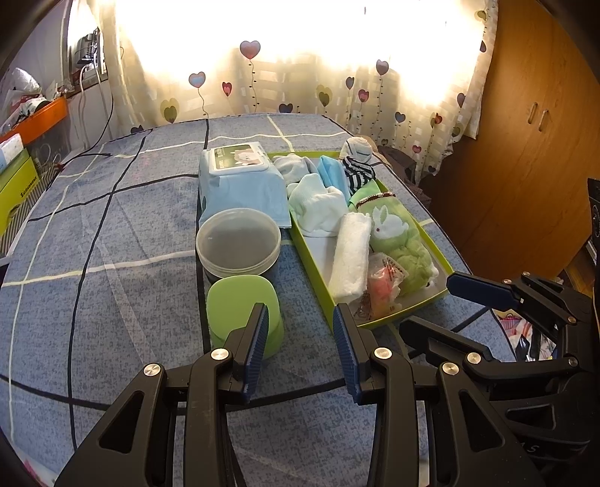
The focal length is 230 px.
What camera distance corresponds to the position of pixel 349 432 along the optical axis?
13.7cm

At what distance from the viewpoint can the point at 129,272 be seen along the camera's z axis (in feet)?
0.667

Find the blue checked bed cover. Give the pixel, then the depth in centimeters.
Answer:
(113,240), 22.7 centimeters

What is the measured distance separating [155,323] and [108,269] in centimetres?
10.3

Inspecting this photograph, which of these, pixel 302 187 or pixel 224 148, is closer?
pixel 302 187

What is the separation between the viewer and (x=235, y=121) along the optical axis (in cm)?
50.4

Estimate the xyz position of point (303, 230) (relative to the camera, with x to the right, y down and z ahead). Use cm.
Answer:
(0.5, -2.3, 25.4)

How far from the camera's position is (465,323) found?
20.9 centimetres

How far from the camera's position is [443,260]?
229mm

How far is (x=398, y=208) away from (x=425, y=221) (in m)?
0.108

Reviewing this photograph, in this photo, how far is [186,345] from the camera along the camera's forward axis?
169 millimetres

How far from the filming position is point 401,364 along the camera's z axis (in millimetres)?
69

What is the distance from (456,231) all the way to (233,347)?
1107 mm

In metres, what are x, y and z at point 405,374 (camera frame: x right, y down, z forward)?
(0.036, 0.041, 0.064)

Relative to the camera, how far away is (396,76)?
0.623m

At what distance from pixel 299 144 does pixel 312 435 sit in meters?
0.467

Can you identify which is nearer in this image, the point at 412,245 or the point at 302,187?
the point at 412,245

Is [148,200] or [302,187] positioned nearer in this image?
[302,187]

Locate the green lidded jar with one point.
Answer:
(244, 311)
